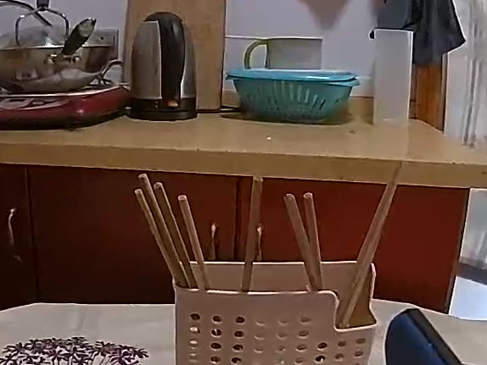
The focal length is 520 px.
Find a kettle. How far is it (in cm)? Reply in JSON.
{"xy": [165, 67], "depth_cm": 106.1}
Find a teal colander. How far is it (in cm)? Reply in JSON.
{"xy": [293, 92], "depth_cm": 103.4}
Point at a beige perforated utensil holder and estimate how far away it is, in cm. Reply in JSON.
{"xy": [272, 355], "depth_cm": 42.7}
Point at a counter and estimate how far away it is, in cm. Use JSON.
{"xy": [177, 143], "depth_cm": 84.8}
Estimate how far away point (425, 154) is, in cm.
75.6
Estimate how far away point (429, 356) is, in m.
0.092
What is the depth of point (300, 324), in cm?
41.8
